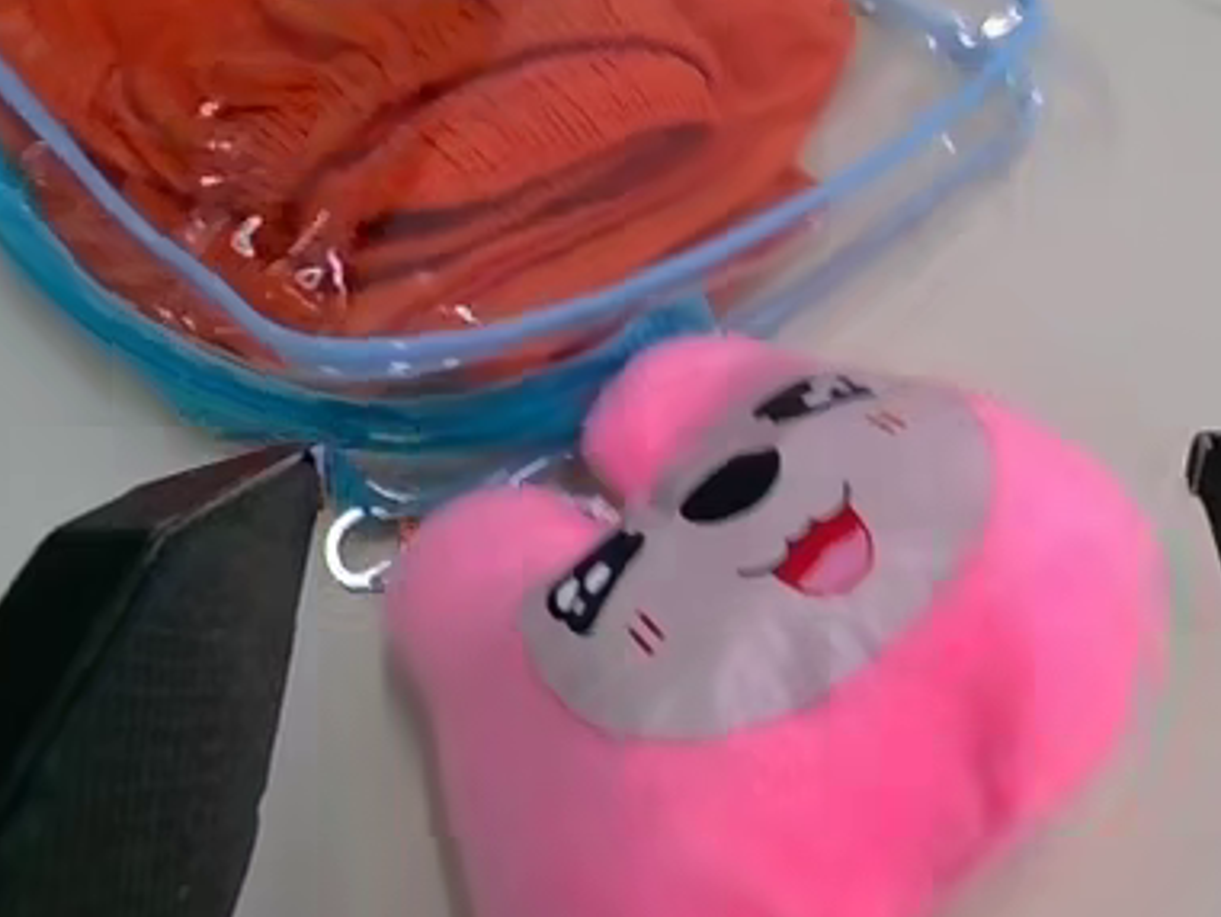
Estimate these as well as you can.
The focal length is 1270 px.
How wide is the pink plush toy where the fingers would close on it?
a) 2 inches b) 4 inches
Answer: b) 4 inches
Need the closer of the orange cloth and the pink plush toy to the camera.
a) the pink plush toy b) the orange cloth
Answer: a) the pink plush toy
